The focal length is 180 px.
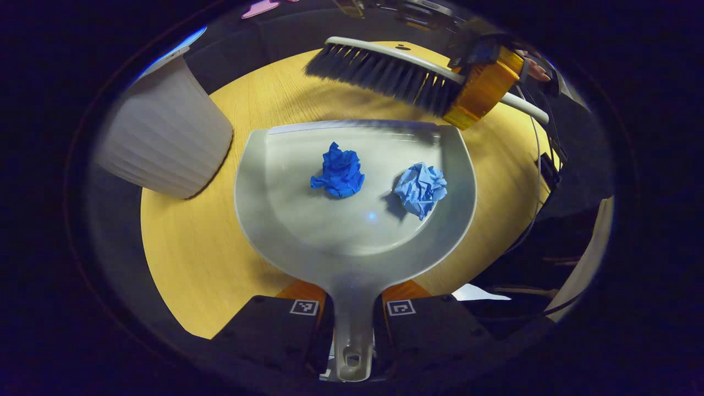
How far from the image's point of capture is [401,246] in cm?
13.7

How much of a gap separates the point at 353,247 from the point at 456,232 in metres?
0.084

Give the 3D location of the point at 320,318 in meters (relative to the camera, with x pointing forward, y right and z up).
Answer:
(0.066, -0.015, -0.064)

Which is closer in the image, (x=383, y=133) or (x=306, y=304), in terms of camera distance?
(x=306, y=304)

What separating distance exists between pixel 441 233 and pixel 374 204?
6.3 centimetres

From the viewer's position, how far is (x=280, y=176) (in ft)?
0.498

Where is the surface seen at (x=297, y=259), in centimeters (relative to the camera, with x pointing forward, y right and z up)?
(12.1, -4.0, -5.0)

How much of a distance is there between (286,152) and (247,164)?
1.55 inches

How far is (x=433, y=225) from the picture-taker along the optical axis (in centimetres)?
13.8

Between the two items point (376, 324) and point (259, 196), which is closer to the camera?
point (376, 324)

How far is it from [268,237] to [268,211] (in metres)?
0.030

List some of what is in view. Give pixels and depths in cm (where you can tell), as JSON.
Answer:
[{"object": "broom", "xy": [385, 71]}, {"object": "round wooden table", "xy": [187, 242]}, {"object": "white ribbed garbage bin", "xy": [165, 132]}, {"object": "grey dustpan", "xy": [308, 220], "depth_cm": 14.7}]

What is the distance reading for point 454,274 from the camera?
141 mm

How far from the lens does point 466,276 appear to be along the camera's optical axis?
0.139 meters

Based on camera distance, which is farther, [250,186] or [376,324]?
[250,186]

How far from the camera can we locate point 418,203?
0.416 feet

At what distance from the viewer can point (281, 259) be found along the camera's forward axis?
11.4 cm

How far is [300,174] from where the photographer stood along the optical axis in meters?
0.152
